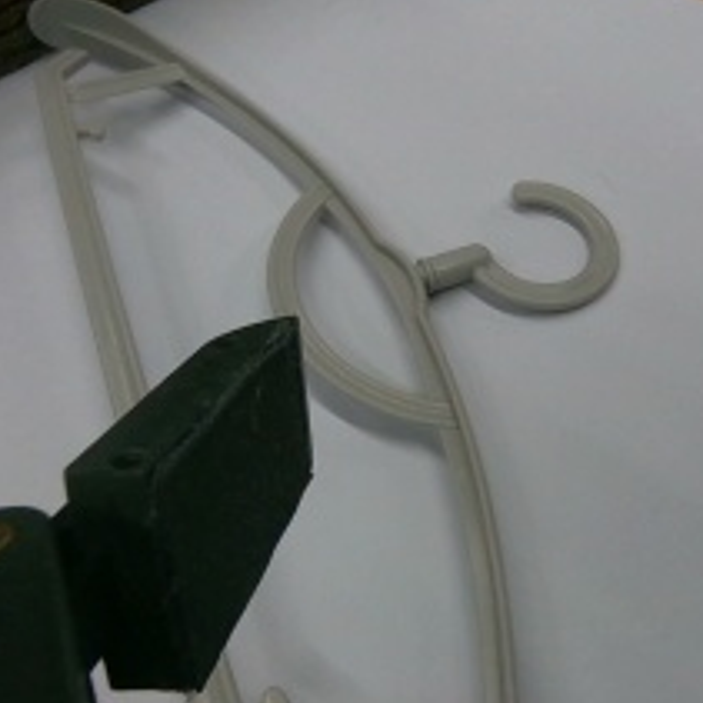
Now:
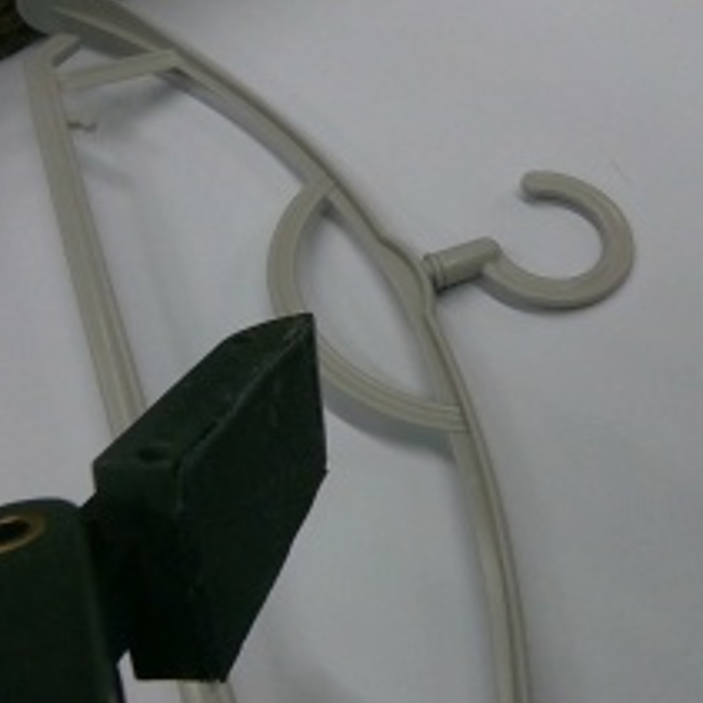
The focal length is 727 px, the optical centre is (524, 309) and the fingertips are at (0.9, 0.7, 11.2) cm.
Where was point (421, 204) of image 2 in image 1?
[415, 212]
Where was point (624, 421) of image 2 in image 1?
[610, 419]
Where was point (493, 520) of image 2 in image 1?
[481, 511]
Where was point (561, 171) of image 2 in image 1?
[550, 181]
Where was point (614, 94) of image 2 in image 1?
[602, 109]
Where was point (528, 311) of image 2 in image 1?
[517, 314]
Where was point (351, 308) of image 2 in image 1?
[346, 309]
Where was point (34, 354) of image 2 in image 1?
[42, 352]
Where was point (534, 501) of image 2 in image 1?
[521, 494]
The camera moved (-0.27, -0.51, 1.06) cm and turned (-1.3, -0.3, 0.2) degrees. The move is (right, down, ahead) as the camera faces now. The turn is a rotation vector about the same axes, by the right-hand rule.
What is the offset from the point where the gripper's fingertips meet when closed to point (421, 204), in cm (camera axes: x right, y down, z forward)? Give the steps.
Same point in image 1: (415, 212)
Lens distortion: small
Corrected for the turn = (415, 212) rotated by (1.3, 0.3, -0.2) degrees = (418, 196)
Parallax in y = 196 − 204 = -8 px, too small to triangulate
Estimated depth ≈ 28.5 cm
Right of the camera = (x − centre x) × depth / focal length = (421 − 524) × 28.5 / 727 = -4.0 cm
Down from the camera = (y − centre y) × depth / focal length = (204 − 309) × 28.5 / 727 = -4.1 cm
From the fingertips = (right, down, depth) − fingertips = (-4.0, -4.1, 28.5) − (0.9, 0.7, 11.2) = (-4.9, -4.8, 17.3) cm
Between the fingers? no
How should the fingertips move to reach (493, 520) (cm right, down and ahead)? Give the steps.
Same point in image 1: (481, 511)
Lens distortion: small
Corrected for the turn = (481, 511) rotated by (1.3, 0.3, -0.2) degrees = (486, 493)
Parallax in y = 493 − 520 = -27 px
Pixels from centre = 493 − 309 = 184 px
Depth = (focal length × move down − pixels from centre × move ahead) / parallax = (727 × (-0.51) − 184 × 1.06) / (-27) = (-370.77 − 195.04) / (-27) = -565.81 / (-27) = 21.0 cm
Right of the camera = (x − centre x) × depth / focal length = (493 − 524) × 21.0 / 727 = -0.9 cm
Down from the camera = (y − centre y) × depth / focal length = (520 − 309) × 21.0 / 727 = 6.1 cm
From the fingertips = (right, down, depth) − fingertips = (-0.9, 6.1, 21.0) − (0.9, 0.7, 11.2) = (-1.8, 5.4, 9.8) cm
Between the fingers? no
